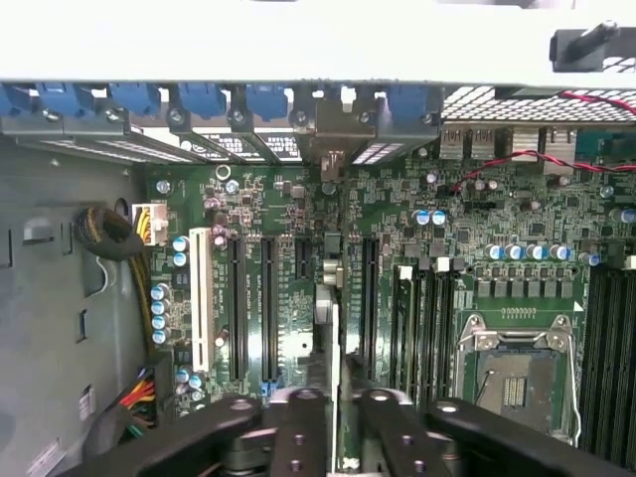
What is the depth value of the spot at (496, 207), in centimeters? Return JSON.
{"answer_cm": 24}
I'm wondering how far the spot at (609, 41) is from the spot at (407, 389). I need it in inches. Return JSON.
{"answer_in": 8}
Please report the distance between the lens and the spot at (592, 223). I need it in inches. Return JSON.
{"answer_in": 9}
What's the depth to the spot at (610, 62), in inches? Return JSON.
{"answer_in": 3}
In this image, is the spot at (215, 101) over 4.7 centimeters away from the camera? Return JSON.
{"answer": true}
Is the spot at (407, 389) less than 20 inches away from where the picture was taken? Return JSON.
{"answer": true}
